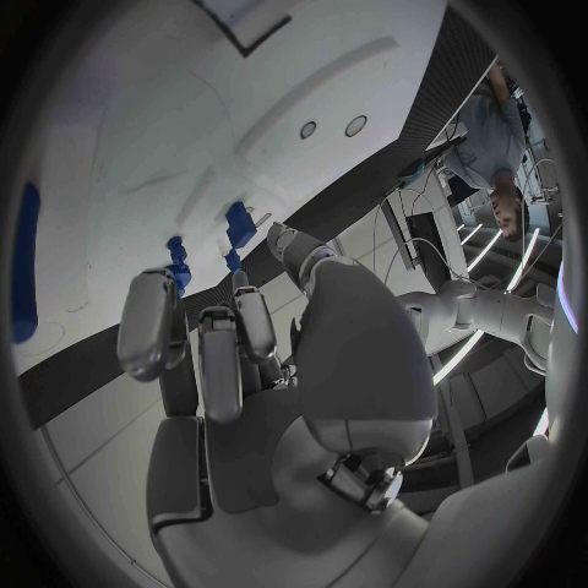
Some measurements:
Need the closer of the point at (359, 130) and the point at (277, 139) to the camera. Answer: the point at (277, 139)
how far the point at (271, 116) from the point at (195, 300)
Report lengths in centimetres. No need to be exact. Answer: roughly 37 centimetres
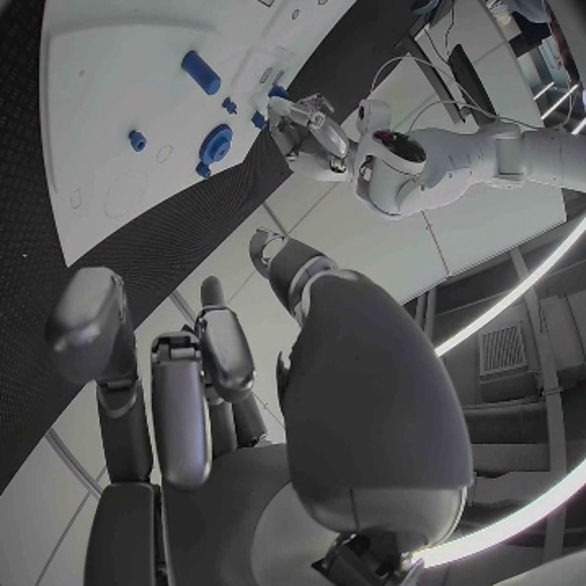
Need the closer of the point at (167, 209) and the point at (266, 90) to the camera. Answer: the point at (266, 90)
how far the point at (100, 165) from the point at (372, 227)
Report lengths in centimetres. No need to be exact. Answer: roughly 160 centimetres
